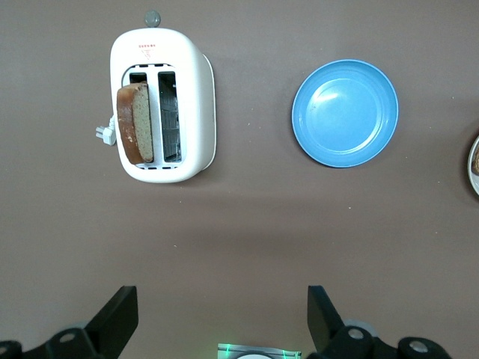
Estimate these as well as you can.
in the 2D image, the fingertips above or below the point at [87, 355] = above
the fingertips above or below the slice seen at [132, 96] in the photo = below
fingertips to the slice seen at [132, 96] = left 0.124 m; up 0.150 m; forward 0.202 m
